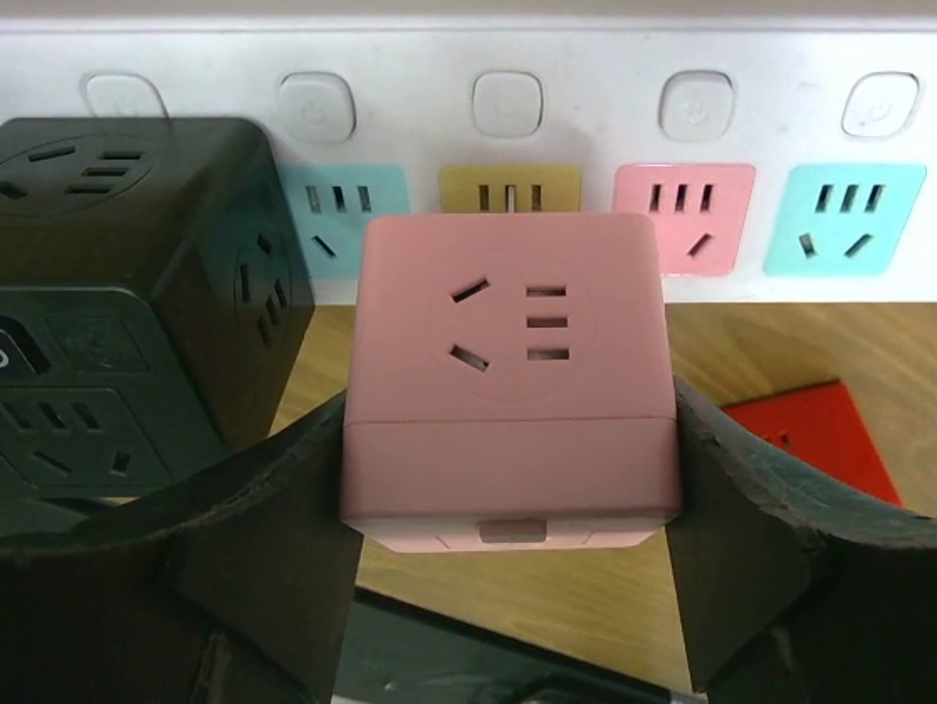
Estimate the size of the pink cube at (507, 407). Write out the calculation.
Actual size ≈ 6.4 cm
Endpoints: (503, 213), (511, 547)
Size in the image = √((511 − 503)² + (547 − 213)²) = 334 px
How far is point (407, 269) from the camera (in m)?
0.129
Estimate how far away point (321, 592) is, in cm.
10.9
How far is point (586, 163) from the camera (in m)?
0.158
